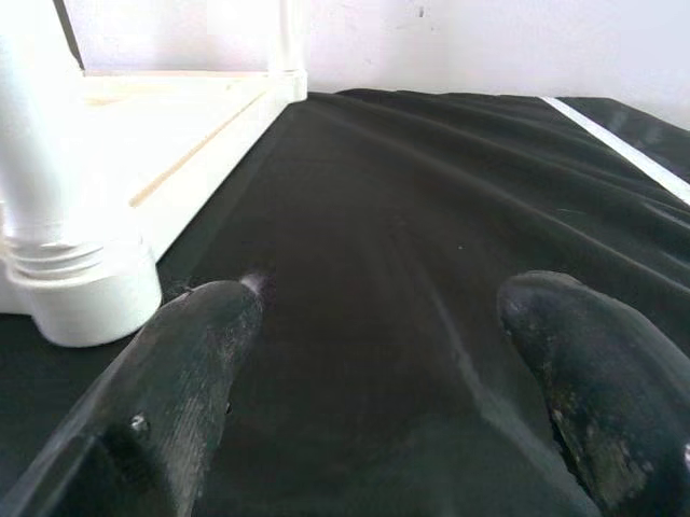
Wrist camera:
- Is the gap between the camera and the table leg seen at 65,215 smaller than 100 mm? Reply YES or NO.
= NO
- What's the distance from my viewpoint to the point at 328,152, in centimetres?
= 43.6
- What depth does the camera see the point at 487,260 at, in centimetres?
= 26.1
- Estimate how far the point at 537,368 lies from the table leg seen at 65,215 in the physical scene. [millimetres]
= 178
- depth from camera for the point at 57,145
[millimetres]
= 167
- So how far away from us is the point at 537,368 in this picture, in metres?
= 0.085
